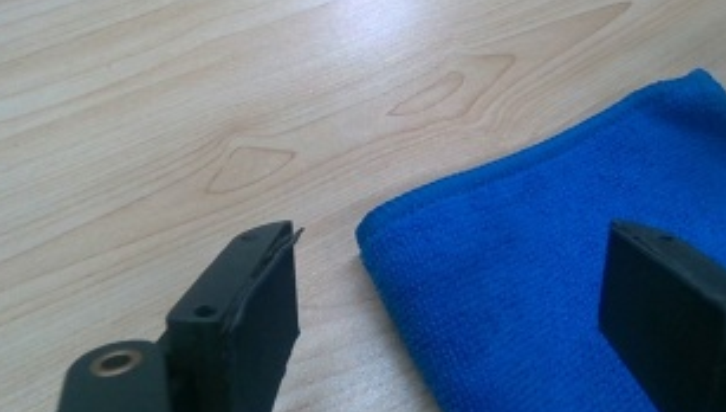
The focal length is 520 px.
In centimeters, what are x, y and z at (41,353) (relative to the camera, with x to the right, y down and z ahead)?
(-8.5, 3.9, 13.9)

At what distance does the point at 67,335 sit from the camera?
14.2 centimetres

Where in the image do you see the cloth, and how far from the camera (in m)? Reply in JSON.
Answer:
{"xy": [556, 335], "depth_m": 0.136}

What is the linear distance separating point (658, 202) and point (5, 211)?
20.7cm

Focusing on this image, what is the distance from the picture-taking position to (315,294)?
0.493 feet

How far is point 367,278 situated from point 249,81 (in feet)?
0.293

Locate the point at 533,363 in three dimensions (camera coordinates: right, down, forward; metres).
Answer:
(0.046, 0.043, 0.135)

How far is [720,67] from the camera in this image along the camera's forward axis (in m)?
0.210

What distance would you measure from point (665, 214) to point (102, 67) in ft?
0.670

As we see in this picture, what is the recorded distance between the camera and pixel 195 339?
0.069 m

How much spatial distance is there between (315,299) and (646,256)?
0.308ft

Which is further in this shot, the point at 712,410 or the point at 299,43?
the point at 299,43

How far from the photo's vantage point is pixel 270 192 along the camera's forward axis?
0.169 metres

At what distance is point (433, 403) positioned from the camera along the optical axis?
5.32 inches

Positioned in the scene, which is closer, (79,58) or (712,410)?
(712,410)

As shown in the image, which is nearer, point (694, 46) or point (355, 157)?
point (355, 157)

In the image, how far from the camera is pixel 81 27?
205 mm

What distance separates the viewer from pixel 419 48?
0.207m
